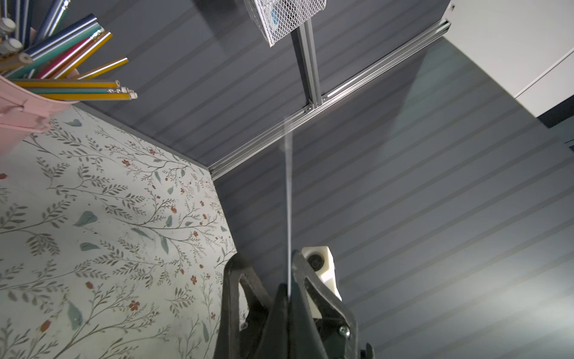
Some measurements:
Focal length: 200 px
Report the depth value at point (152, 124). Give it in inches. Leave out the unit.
19.8
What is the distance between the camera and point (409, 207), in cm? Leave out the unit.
58.8
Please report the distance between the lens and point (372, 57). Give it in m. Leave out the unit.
0.663
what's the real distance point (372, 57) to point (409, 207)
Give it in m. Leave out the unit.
0.462
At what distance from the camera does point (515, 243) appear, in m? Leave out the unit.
0.512
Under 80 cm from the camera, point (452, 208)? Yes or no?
yes
